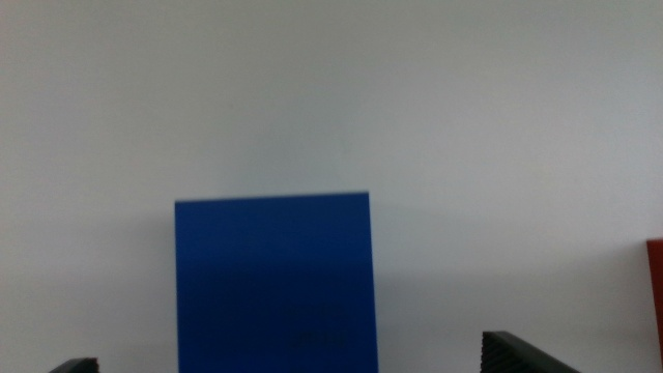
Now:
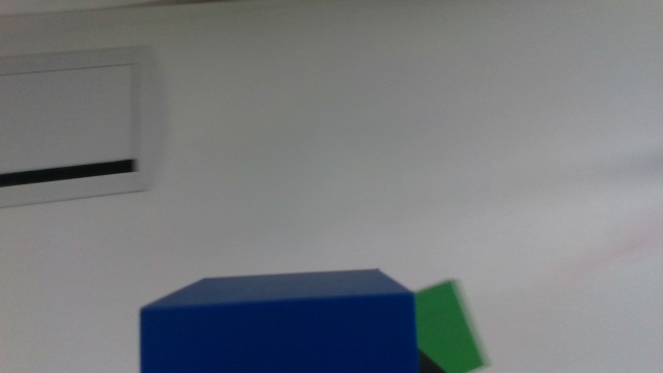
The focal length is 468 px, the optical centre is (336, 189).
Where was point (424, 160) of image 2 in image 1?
out of view
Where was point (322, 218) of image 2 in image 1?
[580, 69]
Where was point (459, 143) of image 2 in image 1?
out of view
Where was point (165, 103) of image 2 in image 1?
out of view
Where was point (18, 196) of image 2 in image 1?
out of view
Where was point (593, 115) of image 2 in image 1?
out of view
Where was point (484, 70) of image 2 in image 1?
out of view
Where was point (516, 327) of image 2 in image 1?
out of view
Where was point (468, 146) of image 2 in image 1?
out of view
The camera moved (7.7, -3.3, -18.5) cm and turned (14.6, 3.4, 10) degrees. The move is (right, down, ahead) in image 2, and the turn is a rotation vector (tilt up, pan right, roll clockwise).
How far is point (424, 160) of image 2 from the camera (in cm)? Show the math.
In image 1: out of view, so can't triangulate
Depth by eye ≈ 35.4 cm
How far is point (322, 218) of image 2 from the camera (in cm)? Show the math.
In image 1: (580, 69)
Lens distortion: small
With the camera's turn undone = (580, 69) rotated by (-14.6, -3.4, -10) degrees = (524, 157)
Parallax in x = 524 - 322 = 202 px
Pixels from centre = 524 - 336 = 188 px
Depth = (focal length × move right - pixels from centre × move ahead) / parallax = (468 × 7.7 - 188 × (-18.5)) / 202 = (3603.6 - (-3478)) / 202 = 7081.6 / 202 = 35.1 cm
